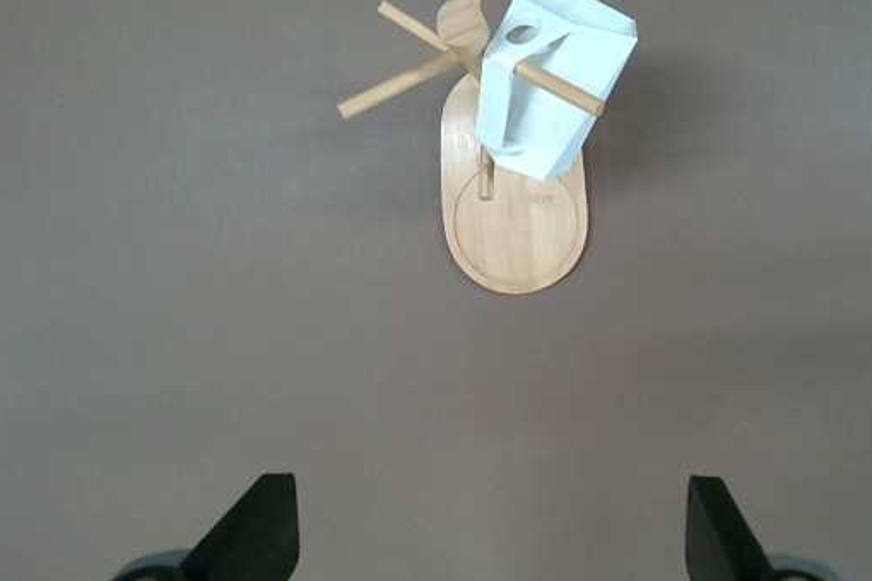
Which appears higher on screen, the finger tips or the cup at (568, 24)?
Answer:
the cup at (568, 24)
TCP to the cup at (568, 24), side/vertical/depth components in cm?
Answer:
2.9 centimetres right / 17.5 centimetres up / 21.1 centimetres forward
